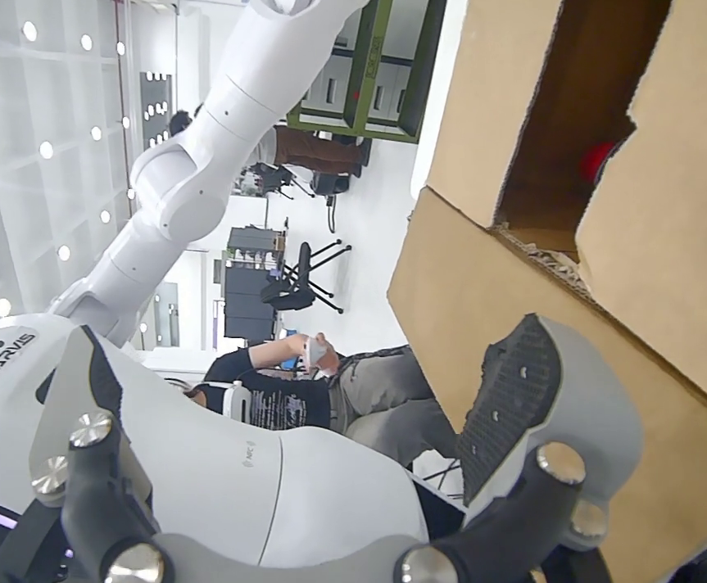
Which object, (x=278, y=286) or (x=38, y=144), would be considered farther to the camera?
(x=38, y=144)

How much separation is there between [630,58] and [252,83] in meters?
0.344

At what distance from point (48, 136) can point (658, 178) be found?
21.655 feet

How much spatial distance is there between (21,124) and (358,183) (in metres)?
4.432

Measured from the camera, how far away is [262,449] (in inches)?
18.10

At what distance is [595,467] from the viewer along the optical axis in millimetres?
78

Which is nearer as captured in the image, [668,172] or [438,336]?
[668,172]

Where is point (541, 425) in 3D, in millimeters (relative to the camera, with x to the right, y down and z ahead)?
(35, 26, 78)

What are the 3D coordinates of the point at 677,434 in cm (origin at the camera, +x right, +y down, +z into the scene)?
(11.5, 5.1, 14.5)

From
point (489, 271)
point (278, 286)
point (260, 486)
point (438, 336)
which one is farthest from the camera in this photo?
point (278, 286)

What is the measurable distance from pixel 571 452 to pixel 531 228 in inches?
8.52

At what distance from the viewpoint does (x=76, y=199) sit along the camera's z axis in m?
5.361

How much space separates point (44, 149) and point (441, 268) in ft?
20.996

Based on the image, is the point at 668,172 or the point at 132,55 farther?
the point at 132,55

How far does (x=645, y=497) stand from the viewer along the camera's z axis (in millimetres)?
153

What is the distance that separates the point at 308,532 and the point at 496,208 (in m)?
0.373

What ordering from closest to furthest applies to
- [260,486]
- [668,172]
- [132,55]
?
[668,172], [260,486], [132,55]

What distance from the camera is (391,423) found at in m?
1.007

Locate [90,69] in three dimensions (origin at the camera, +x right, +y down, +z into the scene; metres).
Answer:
(-3.945, -3.362, 5.409)

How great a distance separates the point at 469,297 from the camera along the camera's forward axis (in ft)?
0.900

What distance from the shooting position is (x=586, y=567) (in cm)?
7.4

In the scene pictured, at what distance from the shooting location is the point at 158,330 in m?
5.780

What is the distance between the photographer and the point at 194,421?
1.472 feet
